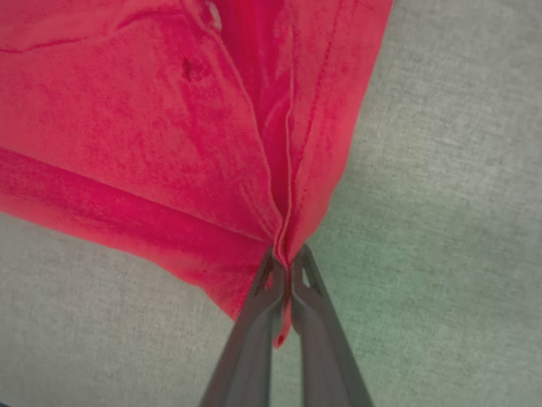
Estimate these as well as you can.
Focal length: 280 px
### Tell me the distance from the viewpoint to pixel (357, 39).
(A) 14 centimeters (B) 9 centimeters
B

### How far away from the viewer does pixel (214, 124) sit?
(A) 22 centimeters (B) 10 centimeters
B

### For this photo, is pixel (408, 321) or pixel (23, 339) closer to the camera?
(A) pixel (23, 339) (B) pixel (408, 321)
B

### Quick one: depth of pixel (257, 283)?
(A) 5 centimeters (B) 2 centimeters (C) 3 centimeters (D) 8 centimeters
D

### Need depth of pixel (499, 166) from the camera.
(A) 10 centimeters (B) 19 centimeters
A

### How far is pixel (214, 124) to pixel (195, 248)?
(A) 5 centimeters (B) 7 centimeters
A

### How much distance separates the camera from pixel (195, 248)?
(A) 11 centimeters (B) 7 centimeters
A

